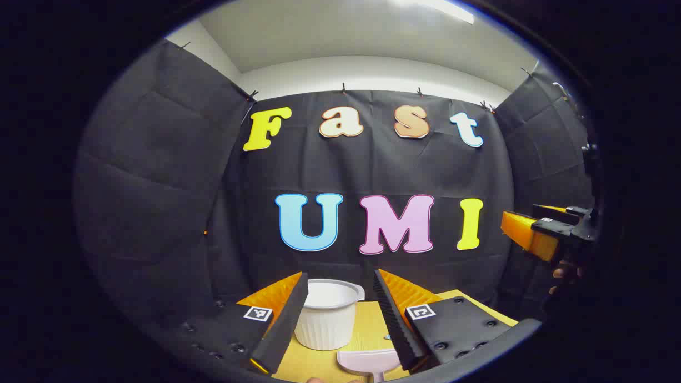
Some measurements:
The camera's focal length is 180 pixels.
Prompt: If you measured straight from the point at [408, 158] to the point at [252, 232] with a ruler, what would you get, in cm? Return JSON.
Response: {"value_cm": 94.7}

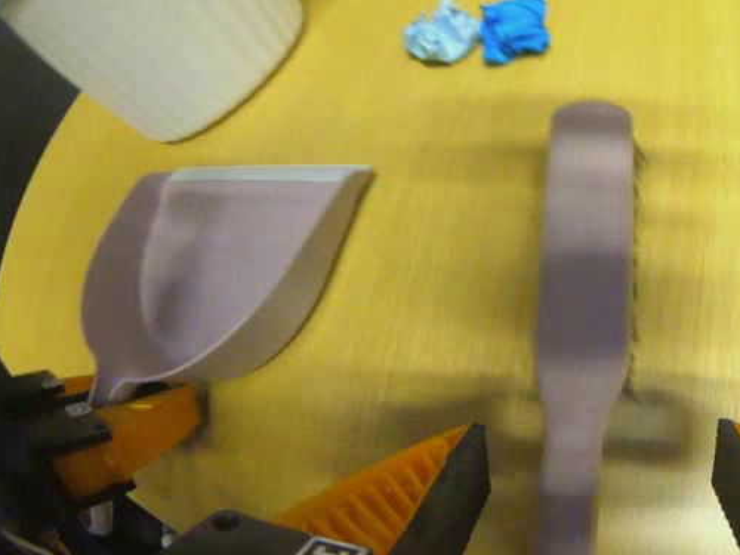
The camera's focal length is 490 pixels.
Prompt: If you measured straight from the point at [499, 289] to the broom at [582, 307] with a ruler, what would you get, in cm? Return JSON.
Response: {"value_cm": 5.6}

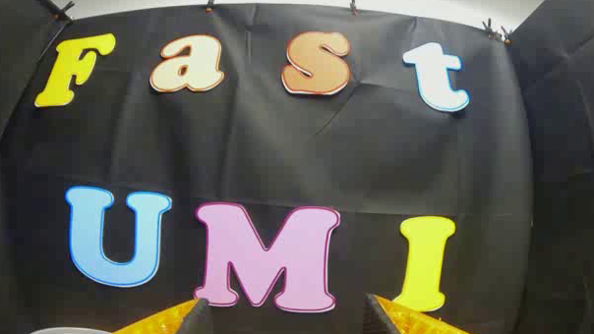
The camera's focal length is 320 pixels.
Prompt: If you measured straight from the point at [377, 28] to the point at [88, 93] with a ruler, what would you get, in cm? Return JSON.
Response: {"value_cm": 102.7}

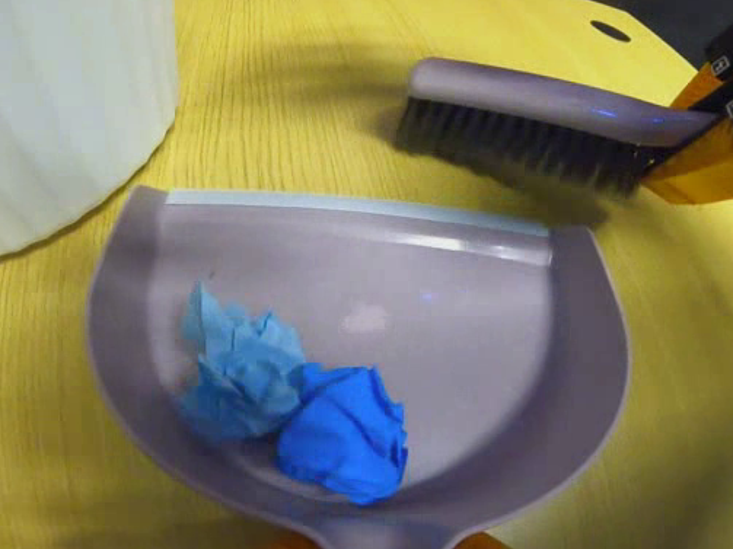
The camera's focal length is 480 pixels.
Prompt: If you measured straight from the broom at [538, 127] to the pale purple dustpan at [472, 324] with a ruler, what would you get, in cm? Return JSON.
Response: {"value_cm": 11.7}

